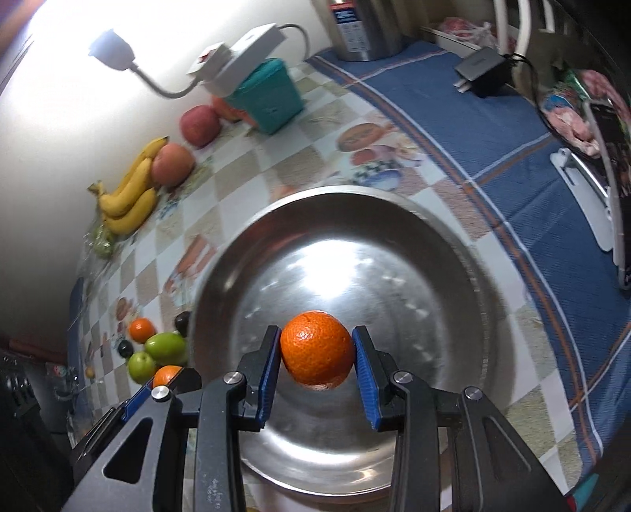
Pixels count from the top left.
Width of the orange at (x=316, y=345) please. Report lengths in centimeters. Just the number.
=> 3.3
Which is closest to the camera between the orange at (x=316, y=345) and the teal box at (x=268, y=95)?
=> orange
